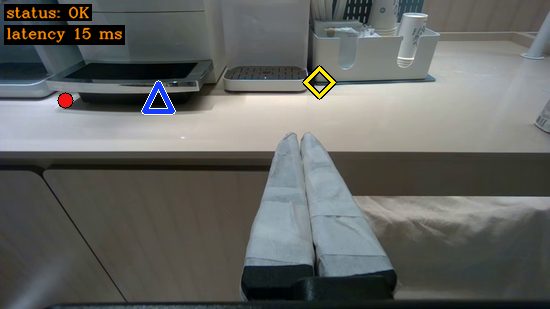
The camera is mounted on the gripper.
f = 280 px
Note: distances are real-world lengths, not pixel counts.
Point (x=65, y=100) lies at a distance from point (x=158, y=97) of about 21.6cm.
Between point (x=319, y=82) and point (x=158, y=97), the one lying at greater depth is point (x=319, y=82).
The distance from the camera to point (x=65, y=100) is 60.1cm.
